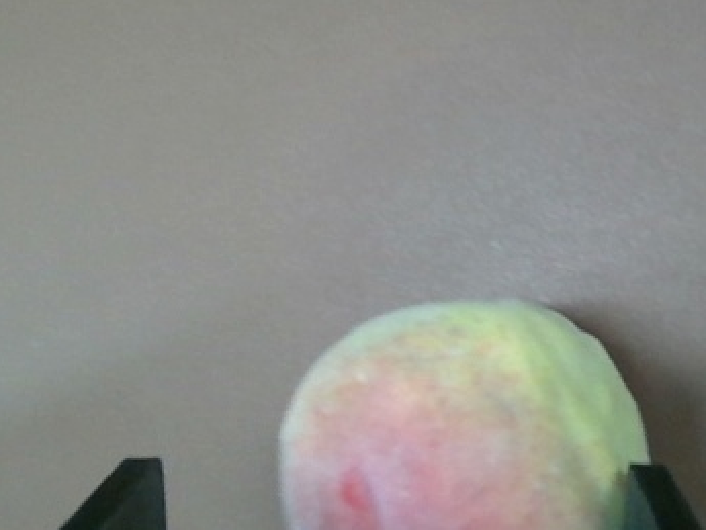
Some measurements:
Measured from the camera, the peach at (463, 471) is 14.8 centimeters away.
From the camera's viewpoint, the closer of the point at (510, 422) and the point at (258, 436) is the point at (510, 422).
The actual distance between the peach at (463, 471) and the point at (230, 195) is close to 13.6 centimeters.
